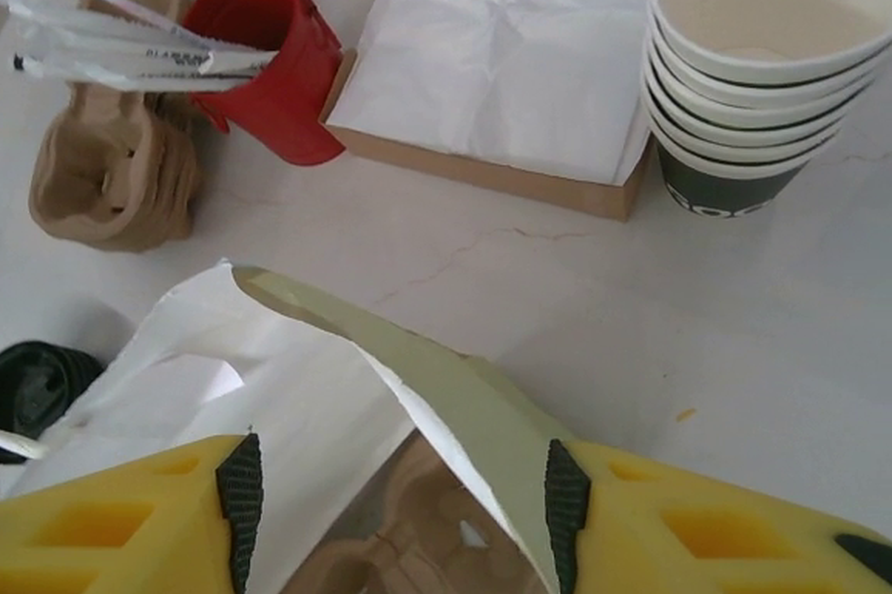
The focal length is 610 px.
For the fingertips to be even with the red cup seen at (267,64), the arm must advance 316 millimetres.
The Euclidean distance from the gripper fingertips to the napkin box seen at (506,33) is 349 millimetres.
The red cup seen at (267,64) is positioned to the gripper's left.
